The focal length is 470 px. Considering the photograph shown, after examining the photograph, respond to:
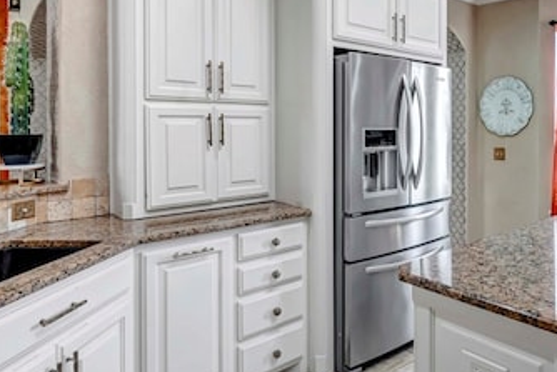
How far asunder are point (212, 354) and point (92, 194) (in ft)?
3.23

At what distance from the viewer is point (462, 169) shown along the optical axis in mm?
4402

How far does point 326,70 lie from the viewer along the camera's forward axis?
244 centimetres

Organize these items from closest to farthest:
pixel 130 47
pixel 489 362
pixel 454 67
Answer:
pixel 489 362, pixel 130 47, pixel 454 67

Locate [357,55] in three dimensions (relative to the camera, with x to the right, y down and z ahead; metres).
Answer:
(0.42, -0.69, 2.43)

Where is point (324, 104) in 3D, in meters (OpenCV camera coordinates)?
(0.25, -0.43, 2.46)

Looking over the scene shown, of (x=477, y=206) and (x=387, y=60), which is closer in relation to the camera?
(x=387, y=60)

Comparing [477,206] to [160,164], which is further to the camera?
[477,206]

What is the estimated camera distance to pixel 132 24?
2348 mm

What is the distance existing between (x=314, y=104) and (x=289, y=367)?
1418 millimetres

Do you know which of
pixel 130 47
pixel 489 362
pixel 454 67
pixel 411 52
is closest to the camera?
pixel 489 362

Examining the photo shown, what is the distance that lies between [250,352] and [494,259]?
1.41m

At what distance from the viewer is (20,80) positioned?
101 inches

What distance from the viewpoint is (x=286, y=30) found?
2647 mm

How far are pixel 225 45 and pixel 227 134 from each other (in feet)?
1.53

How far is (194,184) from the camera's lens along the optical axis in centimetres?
254

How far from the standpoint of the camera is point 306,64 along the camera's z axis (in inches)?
98.5

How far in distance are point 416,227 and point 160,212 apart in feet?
4.62

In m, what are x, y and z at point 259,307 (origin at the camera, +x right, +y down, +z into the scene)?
(-0.07, 0.60, 2.47)

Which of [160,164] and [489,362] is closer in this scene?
[489,362]

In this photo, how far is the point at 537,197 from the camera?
3.97 metres

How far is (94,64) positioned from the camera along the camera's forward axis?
2.55 meters

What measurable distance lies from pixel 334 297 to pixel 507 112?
2.72m
